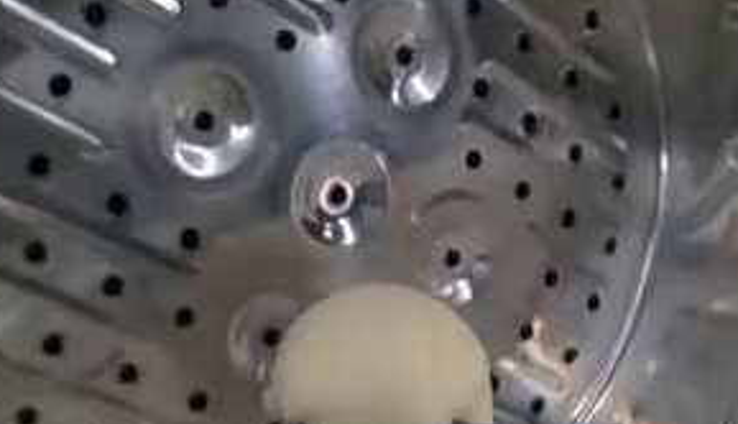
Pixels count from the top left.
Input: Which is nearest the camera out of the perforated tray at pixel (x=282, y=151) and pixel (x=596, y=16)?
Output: the perforated tray at pixel (x=282, y=151)
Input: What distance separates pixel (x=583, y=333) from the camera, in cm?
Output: 32.7 cm
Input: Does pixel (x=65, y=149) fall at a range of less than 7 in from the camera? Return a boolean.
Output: false
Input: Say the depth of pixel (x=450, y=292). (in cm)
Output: 30.3 cm
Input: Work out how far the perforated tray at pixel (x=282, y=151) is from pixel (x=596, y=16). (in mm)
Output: 132 mm
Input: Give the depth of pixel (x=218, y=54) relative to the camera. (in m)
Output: 0.256 m
